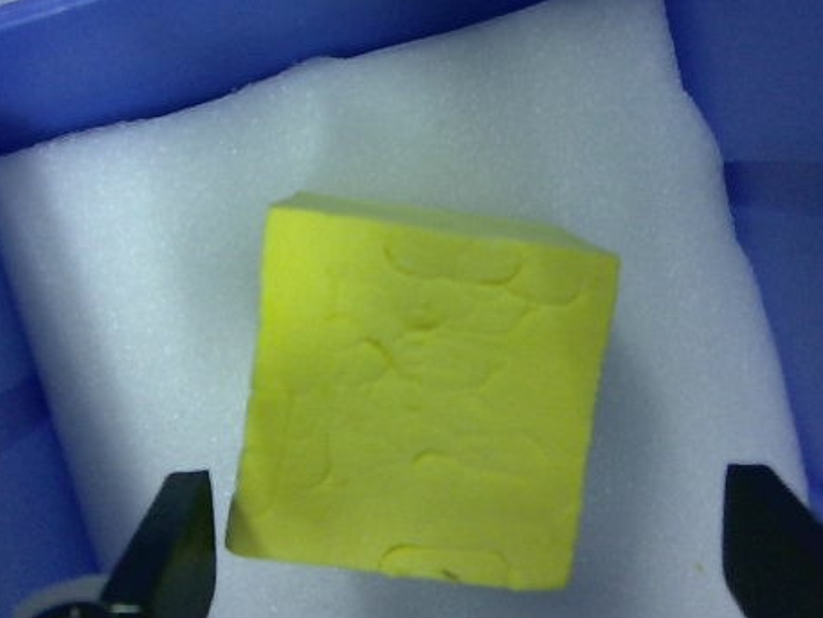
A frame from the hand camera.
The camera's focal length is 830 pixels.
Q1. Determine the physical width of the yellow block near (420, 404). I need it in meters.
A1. 0.058 m

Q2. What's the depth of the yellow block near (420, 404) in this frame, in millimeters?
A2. 141 mm

